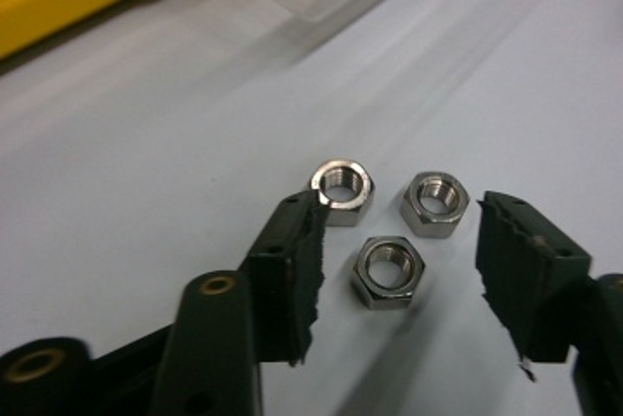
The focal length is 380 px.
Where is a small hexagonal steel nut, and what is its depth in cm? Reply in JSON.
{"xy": [431, 224], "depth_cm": 12.7}
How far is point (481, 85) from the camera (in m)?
0.176
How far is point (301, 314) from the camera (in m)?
0.079
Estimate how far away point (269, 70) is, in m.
0.171
